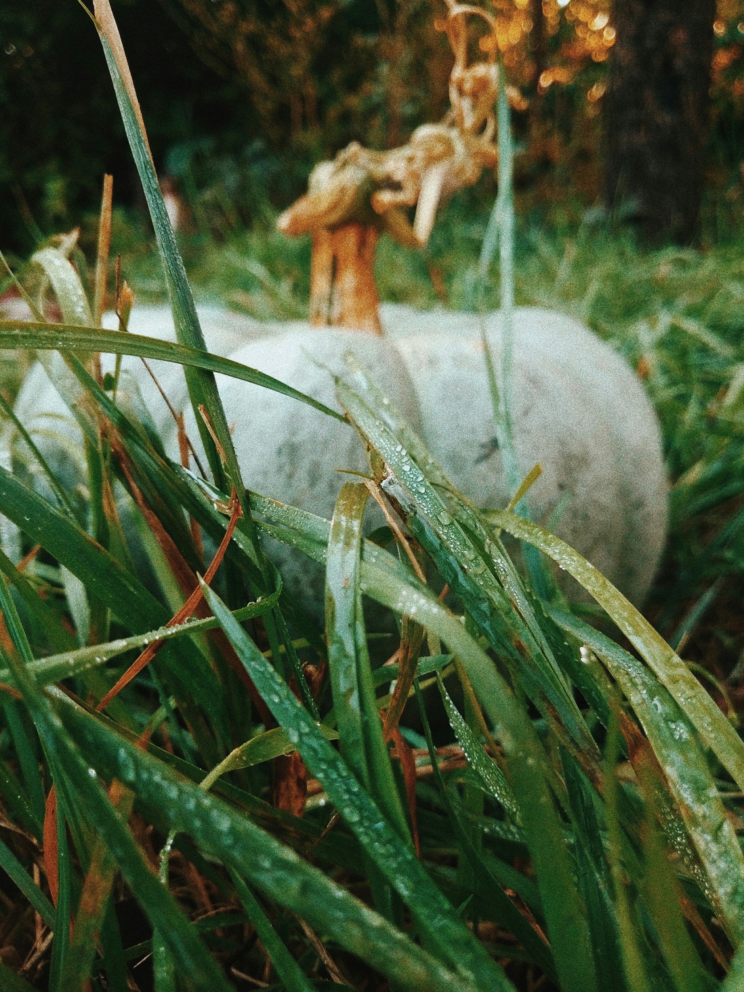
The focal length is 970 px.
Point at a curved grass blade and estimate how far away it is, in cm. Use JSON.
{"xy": [468, 567], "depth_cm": 24.3}
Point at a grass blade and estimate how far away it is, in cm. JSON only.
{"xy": [355, 658], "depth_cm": 21.6}
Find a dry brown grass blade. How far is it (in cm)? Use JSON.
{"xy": [184, 608], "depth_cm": 25.2}
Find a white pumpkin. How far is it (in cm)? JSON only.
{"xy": [437, 404], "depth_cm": 44.3}
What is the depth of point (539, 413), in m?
0.434
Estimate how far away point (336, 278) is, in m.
0.541
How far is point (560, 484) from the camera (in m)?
0.421
